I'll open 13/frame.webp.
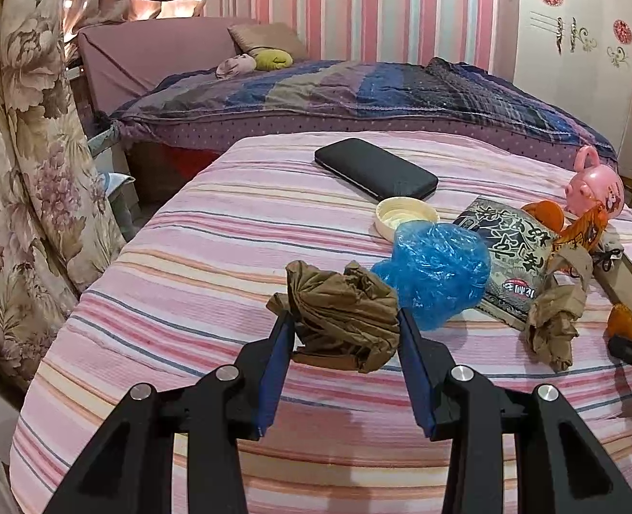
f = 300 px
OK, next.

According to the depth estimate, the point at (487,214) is 237mm from the camera.
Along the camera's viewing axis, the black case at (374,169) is 337mm out.
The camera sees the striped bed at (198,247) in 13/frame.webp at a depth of 260mm.
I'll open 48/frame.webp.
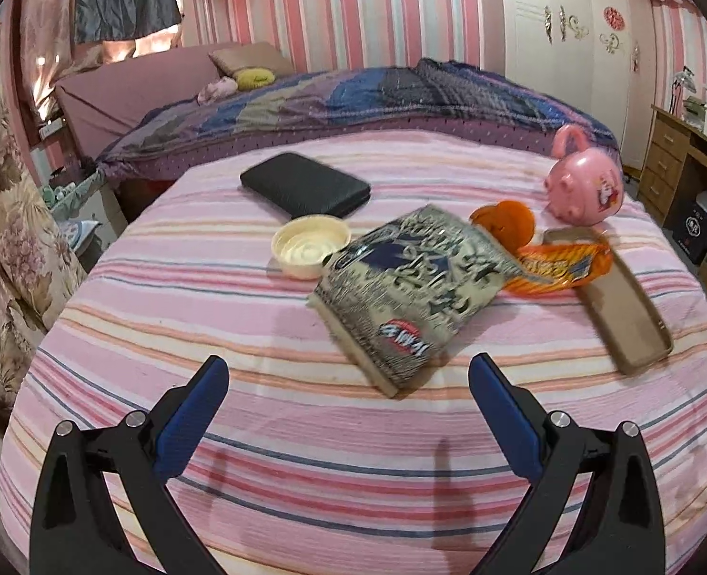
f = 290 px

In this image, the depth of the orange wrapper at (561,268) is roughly 184mm.
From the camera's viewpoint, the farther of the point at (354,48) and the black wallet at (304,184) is the point at (354,48).
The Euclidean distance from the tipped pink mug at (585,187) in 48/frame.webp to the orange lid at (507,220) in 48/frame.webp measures 108mm.
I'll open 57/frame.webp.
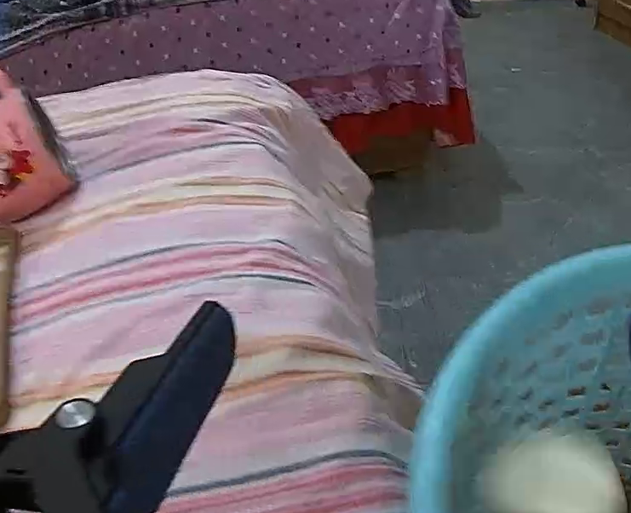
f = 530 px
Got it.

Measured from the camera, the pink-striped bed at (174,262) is 266mm away.
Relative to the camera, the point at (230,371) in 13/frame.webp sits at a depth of 76mm.
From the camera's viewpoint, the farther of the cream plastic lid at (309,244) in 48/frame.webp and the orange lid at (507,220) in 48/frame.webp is the cream plastic lid.
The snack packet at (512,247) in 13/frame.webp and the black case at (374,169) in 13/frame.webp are 189mm apart.
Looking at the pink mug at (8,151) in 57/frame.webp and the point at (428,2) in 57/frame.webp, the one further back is the point at (428,2) in 57/frame.webp.
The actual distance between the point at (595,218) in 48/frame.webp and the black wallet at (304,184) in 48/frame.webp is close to 299mm.
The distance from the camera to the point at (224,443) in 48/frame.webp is 126mm.
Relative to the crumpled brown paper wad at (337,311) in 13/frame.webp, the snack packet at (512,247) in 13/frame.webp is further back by 98mm.
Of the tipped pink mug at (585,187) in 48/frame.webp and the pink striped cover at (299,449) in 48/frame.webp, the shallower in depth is the pink striped cover.
